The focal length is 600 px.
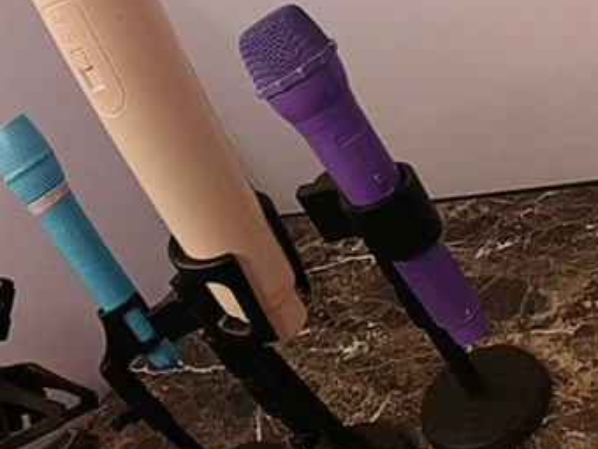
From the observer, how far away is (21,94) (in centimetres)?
84.3

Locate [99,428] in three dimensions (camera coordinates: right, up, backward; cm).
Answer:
(-27.8, -28.5, -77.9)

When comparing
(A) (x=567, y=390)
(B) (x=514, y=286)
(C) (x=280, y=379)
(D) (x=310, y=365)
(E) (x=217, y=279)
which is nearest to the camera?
(E) (x=217, y=279)

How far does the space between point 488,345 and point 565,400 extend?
92 millimetres

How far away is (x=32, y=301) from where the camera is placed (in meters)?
0.840

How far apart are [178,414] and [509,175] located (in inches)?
19.61

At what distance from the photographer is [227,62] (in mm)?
881

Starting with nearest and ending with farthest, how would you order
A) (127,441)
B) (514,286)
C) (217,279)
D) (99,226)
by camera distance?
(217,279) < (514,286) < (127,441) < (99,226)

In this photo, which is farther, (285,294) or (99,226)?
(99,226)

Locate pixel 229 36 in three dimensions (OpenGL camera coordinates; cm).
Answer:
(-10.3, 27.0, -83.9)

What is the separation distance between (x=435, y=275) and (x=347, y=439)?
0.352 feet

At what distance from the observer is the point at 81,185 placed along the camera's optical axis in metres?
0.905

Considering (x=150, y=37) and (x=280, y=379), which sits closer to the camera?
(x=150, y=37)

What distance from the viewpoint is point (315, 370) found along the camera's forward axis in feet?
2.067

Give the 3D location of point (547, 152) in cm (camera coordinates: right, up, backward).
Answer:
(28.4, 8.0, -64.6)

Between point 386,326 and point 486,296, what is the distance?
11.3cm

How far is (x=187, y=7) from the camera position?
0.854m

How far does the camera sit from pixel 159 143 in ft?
0.589

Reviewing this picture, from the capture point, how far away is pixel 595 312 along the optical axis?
46.2 centimetres

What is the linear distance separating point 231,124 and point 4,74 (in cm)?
37.8

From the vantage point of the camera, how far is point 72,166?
2.933 feet

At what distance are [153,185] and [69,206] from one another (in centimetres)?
26.8

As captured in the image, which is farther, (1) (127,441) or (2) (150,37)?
(1) (127,441)
